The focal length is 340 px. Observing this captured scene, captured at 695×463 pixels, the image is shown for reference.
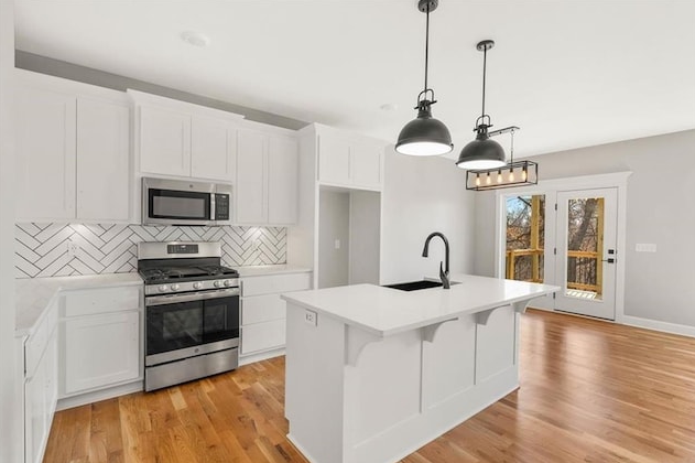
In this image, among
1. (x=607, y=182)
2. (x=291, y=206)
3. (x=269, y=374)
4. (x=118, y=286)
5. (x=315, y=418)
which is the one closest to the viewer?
(x=315, y=418)

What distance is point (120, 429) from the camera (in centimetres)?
233

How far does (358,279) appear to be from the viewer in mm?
4847

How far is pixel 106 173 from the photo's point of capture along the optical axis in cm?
287

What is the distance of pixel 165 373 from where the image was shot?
288 cm

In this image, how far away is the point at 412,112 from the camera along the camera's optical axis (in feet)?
13.1

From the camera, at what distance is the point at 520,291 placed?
2519 mm

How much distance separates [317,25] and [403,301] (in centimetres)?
194

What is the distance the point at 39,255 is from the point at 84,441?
5.18 ft

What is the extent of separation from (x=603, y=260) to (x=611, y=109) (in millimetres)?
2549

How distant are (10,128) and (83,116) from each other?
1.95 m

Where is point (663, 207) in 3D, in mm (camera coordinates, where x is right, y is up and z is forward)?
(4319, 324, 4638)

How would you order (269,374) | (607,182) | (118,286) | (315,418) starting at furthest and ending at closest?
(607,182), (269,374), (118,286), (315,418)

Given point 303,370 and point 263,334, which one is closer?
point 303,370

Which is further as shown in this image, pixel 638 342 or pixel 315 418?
pixel 638 342

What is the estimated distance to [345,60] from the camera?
2.77 meters

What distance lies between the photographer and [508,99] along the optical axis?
3.52m

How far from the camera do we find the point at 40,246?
2.83 m

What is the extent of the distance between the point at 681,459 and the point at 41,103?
5.02 metres

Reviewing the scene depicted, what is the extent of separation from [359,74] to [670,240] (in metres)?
4.79

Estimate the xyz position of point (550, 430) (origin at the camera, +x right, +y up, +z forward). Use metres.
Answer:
(1.41, -1.39, 2.37)

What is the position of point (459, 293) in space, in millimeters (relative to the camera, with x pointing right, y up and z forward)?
(802, -444, 2424)
